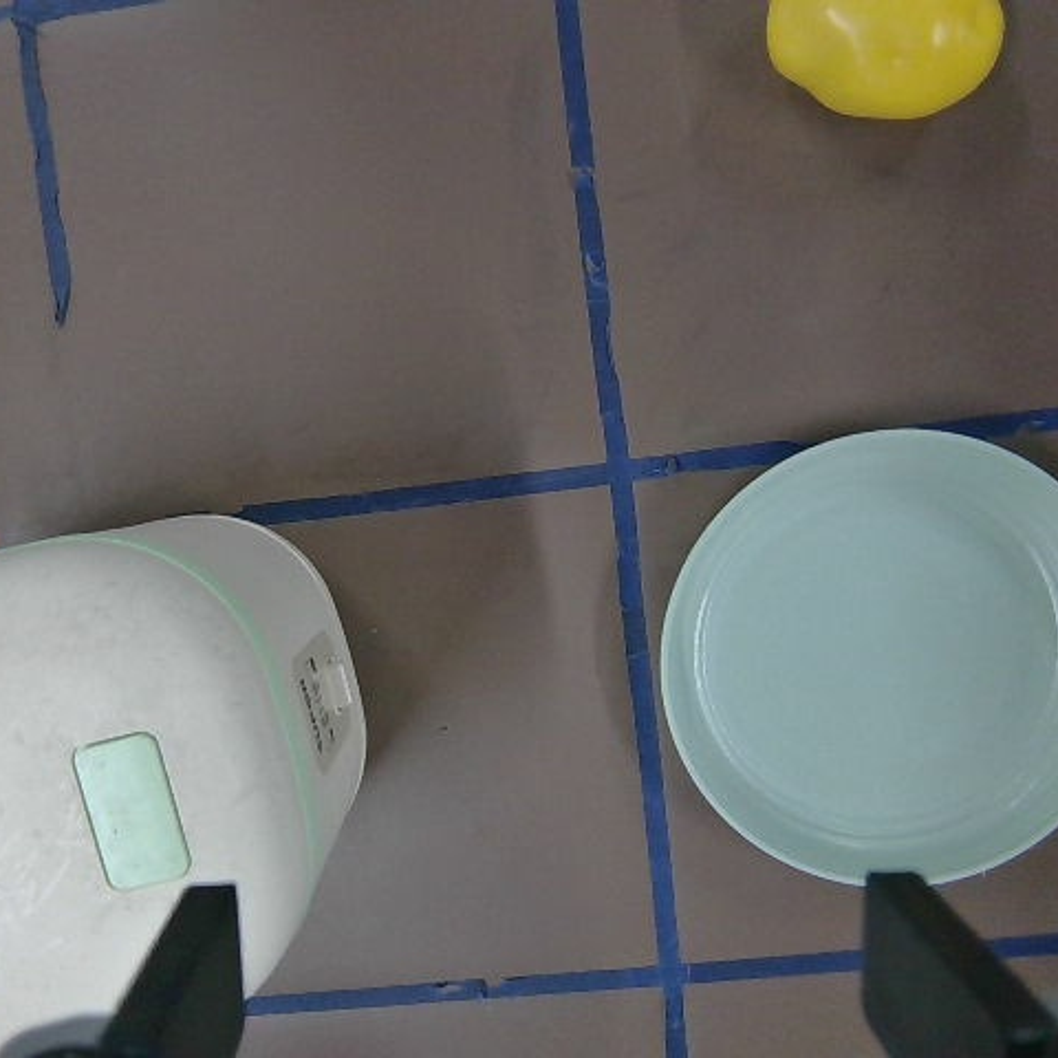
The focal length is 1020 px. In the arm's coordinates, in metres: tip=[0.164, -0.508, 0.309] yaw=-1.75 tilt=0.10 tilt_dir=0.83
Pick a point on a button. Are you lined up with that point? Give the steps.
Button: at (131, 812)
Where the gripper would land: (557, 626)
Offset right in the image: about -0.125 m
Offset up in the image: about -0.028 m
Image right, in the arm's axes = (cos(yaw), sin(yaw)) = (cos(-1.75), sin(-1.75)) = (-0.178, -0.984)
Image up, in the arm's axes = (-sin(yaw), cos(yaw)) = (0.984, -0.178)
Move = offset right * image right + offset up * image up = -0.125 * (-0.178, -0.984) + (-0.028) * (0.984, -0.178) = (-0.005, 0.128) m
Goal = tip + move = (0.164, -0.508) + (-0.005, 0.128) = (0.159, -0.380) m
Length of the move = sqrt((-0.005)^2 + 0.128^2) = 0.128 m
Lined up (within 0.02 m)? 0.128 >= 0.02, so no
